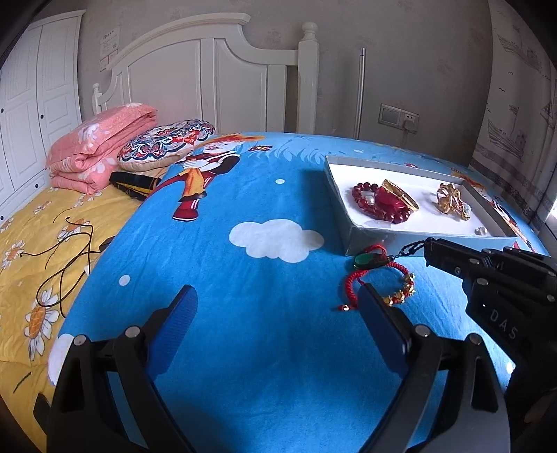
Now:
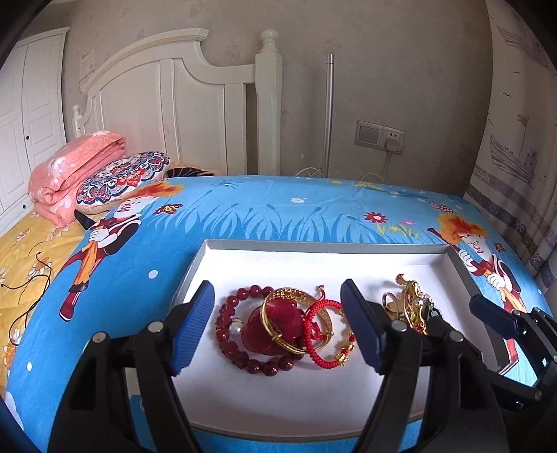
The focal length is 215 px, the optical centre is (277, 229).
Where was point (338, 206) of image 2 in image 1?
[386, 157]
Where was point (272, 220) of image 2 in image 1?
hidden
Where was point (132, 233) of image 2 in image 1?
[236, 161]
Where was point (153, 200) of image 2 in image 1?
[240, 143]
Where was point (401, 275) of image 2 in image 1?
[443, 183]
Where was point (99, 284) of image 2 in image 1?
[220, 192]
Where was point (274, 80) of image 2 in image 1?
[315, 65]
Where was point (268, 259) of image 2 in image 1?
[367, 171]
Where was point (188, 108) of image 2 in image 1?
[230, 84]
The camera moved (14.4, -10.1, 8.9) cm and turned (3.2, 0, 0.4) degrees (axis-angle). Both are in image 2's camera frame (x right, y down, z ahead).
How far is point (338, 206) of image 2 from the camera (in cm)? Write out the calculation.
In image 1: (386, 157)
Lens distortion: too large to triangulate
Depth ≈ 33.5 cm
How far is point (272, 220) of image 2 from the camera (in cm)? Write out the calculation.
In image 1: hidden, so can't triangulate
Depth ≈ 30.1 cm
